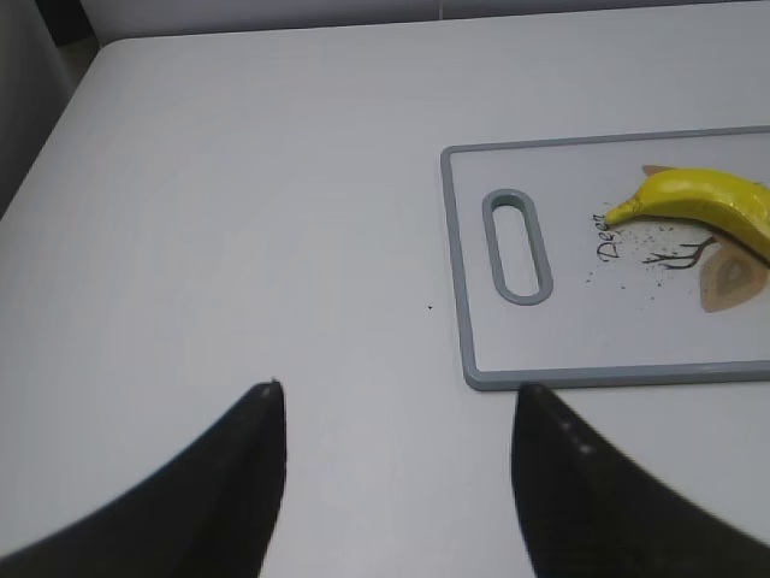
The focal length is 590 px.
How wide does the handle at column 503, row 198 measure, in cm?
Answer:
Roughly 4 centimeters.
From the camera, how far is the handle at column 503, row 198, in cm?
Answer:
Roughly 47 centimeters.
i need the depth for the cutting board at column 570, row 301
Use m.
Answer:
Roughly 0.40 meters.
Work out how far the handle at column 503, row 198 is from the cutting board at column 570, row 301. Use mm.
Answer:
Roughly 108 millimeters.
